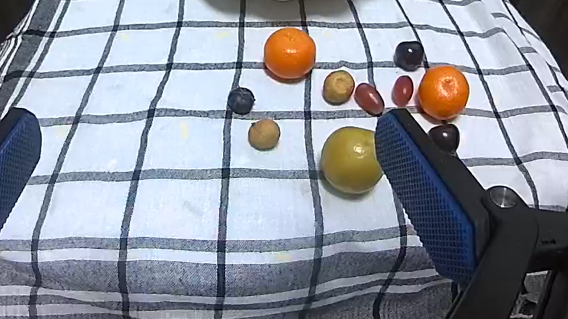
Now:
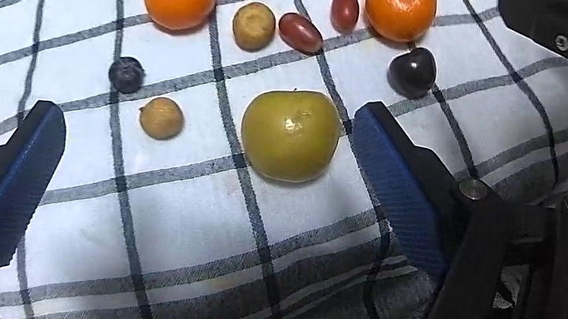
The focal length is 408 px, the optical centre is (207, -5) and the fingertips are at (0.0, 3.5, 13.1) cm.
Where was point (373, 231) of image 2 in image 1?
[396, 242]
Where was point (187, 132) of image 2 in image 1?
[279, 148]
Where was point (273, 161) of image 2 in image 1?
[341, 172]
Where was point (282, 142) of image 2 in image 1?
[350, 158]
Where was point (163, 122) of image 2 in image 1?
[268, 135]
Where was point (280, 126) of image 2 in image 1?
[351, 148]
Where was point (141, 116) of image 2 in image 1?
[250, 129]
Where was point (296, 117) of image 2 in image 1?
[363, 144]
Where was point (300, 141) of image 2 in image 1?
[363, 160]
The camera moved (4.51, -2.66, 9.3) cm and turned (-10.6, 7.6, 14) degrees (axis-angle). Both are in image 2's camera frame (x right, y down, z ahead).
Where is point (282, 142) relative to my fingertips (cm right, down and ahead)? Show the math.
In image 1: (350, 158)
Lens distortion: too large to triangulate
Depth by eye ≈ 17.0 cm
Right of the camera ≈ 3.3 cm
Down from the camera ≈ 6.5 cm
Offset = (right, down, depth) − fingertips = (3.3, 6.5, 17.0) − (0.0, 3.5, 13.1) = (3.3, 3.0, 3.9) cm
Between the fingers? no
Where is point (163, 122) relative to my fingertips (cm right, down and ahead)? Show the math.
In image 1: (268, 135)
Lens distortion: small
Without the rotation = (268, 135) rotated by (10.6, -7.6, -14) degrees = (234, 43)
Disparity in y = 43 − 122 = -79 px
Pixels from centre = 43 − (-5) = 48 px
Depth = (focal length × move down − pixels from centre × move ahead) ÷ disparity = (408 × (-2.66) − 48 × 9.3) ÷ (-79) = (-1085.28 − 446.4) ÷ (-79) = -1531.68 ÷ (-79) = 19.4 cm
Right of the camera ≈ -2.2 cm
Down from the camera ≈ 6.3 cm
Offset = (right, down, depth) − fingertips = (-2.2, 6.3, 19.4) − (0.0, 3.5, 13.1) = (-2.2, 2.8, 6.3) cm
Between the fingers? no
